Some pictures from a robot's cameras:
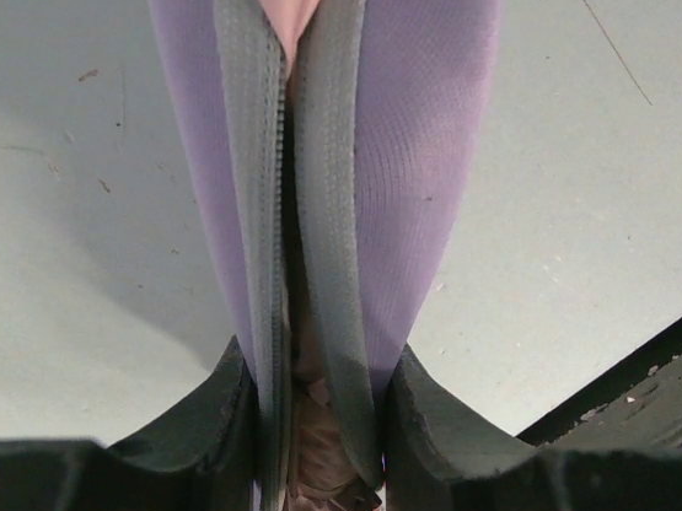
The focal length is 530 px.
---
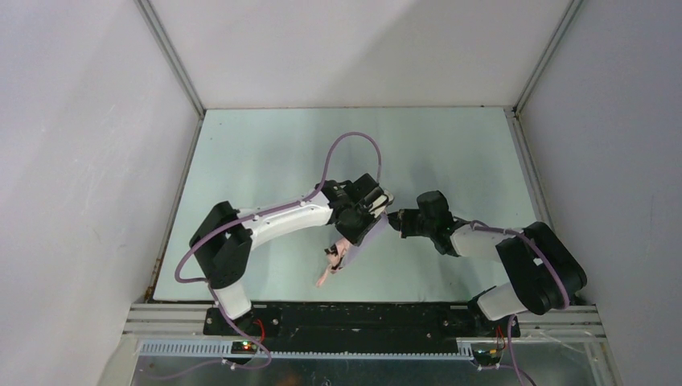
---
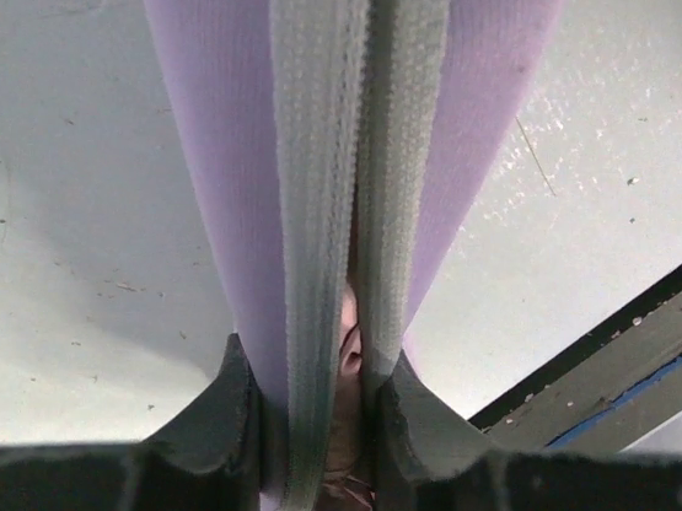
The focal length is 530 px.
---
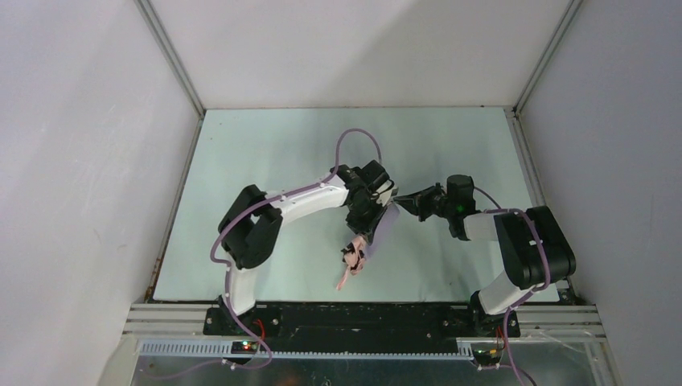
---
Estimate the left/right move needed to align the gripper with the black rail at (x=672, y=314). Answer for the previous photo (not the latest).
The left/right displacement of the black rail at (x=672, y=314) relative to the tool tip is 176 millimeters to the right.

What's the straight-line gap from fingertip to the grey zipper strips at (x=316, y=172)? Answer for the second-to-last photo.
The separation between the fingertips and the grey zipper strips at (x=316, y=172) measures 87 millimeters.

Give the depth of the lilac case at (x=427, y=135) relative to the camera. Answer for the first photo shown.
The lilac case at (x=427, y=135) sits 97 millimeters from the camera.

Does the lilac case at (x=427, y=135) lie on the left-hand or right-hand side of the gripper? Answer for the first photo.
To center on the lilac case at (x=427, y=135), the arm must translate right.

